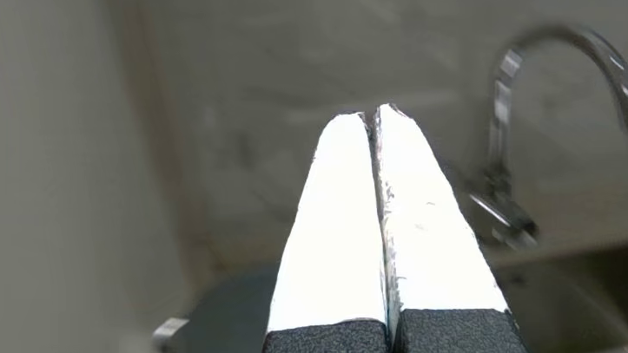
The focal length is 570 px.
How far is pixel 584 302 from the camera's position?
839mm

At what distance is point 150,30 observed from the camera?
64.2 cm

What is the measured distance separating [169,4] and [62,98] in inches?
13.82

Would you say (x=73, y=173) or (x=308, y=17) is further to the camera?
(x=308, y=17)

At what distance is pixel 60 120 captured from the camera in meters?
0.33

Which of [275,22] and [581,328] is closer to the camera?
[275,22]

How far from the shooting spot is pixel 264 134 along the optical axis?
751mm

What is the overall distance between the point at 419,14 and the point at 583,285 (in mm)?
463

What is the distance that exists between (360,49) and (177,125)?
252 millimetres

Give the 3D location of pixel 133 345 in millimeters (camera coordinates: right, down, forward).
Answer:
(-131, 122, 411)

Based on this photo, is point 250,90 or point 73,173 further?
point 250,90

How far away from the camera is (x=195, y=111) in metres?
0.72

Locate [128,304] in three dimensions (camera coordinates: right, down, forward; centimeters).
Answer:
(-13.5, 9.3, 41.0)

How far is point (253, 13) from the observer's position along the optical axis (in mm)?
677

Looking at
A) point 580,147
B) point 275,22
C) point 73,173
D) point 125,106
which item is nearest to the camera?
point 73,173

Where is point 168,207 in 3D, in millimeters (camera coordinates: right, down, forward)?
(-153, 32, 590)

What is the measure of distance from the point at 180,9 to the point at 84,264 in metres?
0.40

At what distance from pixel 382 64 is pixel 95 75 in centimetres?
42.3

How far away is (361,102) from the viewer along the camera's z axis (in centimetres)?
75.8

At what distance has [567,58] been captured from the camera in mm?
778

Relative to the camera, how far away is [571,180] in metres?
0.88

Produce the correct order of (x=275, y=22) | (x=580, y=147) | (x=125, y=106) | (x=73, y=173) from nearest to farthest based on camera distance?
(x=73, y=173)
(x=125, y=106)
(x=275, y=22)
(x=580, y=147)

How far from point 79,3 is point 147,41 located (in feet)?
0.75
